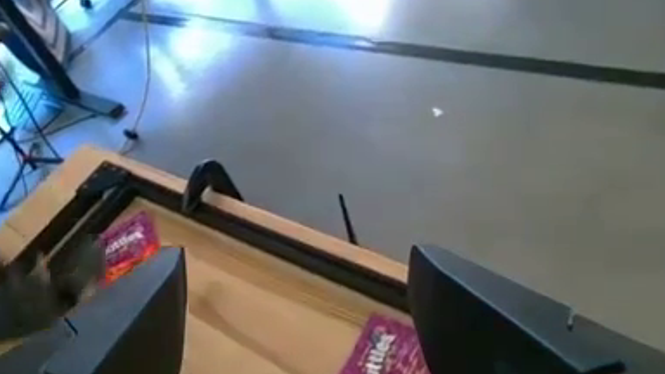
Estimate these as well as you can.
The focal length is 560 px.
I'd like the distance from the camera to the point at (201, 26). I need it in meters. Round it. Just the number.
2.8
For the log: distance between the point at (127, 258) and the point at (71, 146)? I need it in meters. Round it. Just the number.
2.0
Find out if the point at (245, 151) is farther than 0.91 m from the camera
Yes
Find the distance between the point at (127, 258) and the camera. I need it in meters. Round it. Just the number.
0.6
